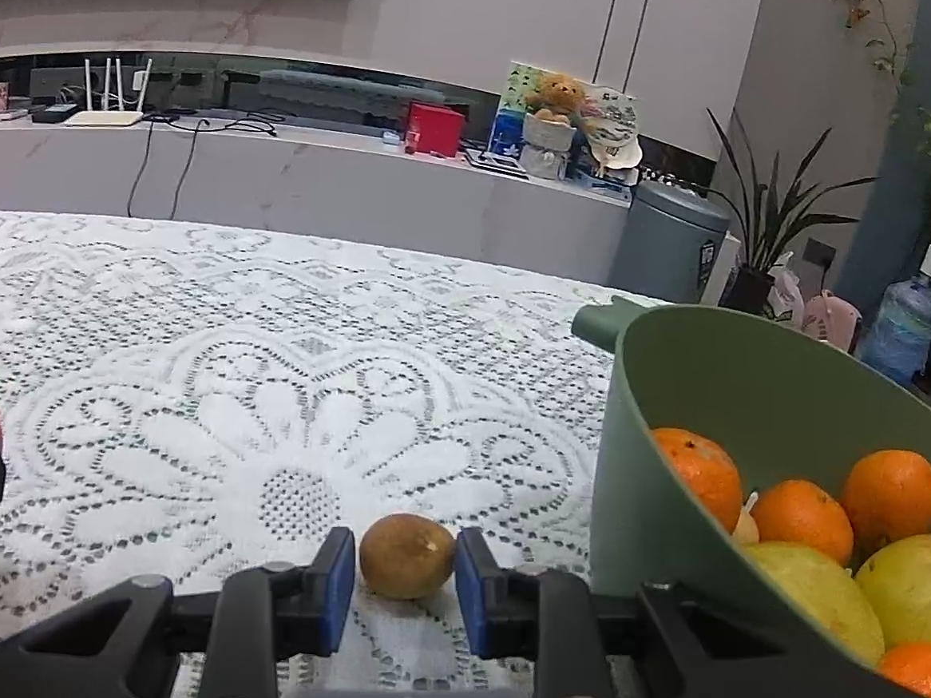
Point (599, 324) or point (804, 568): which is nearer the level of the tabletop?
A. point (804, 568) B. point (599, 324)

A.

